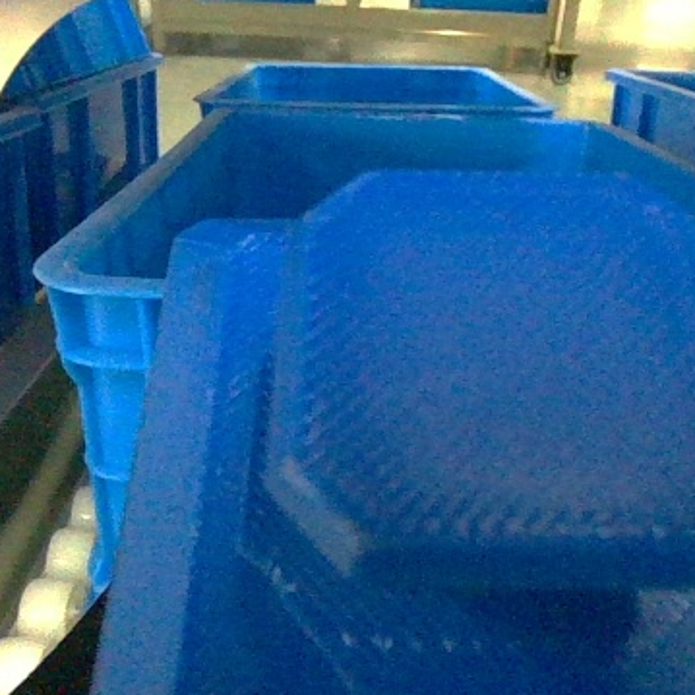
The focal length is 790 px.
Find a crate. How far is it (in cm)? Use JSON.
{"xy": [293, 88], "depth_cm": 106.5}
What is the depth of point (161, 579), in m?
0.078
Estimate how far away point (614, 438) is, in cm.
7.3
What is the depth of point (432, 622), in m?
0.075
